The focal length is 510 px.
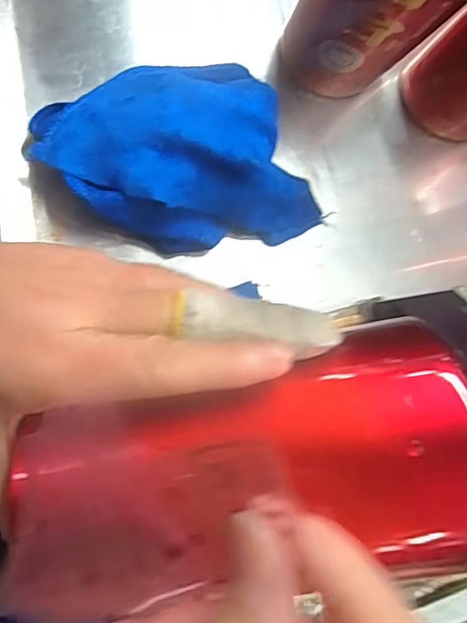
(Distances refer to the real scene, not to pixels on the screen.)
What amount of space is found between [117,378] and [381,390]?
0.100m

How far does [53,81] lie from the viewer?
0.979 feet

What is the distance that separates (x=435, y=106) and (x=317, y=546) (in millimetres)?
282

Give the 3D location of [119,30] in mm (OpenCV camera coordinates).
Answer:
(-79, -194, 310)

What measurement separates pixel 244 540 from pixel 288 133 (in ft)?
1.062

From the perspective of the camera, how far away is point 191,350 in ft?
0.618

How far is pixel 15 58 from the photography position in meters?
0.297

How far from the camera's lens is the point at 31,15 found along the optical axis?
297mm

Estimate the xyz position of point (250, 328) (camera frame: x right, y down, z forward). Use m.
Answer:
(0.004, 0.002, 0.197)

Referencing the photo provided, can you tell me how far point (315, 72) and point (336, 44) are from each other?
1.22 inches

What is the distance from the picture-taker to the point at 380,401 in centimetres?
21.7

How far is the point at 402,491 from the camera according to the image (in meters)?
0.214

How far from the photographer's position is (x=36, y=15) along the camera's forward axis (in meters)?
0.297

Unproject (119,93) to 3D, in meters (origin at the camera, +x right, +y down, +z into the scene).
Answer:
(-0.068, -0.130, 0.276)

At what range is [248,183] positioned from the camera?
10.88 inches

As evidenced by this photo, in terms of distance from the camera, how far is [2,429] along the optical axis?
205 mm

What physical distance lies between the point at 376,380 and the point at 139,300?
0.310 ft
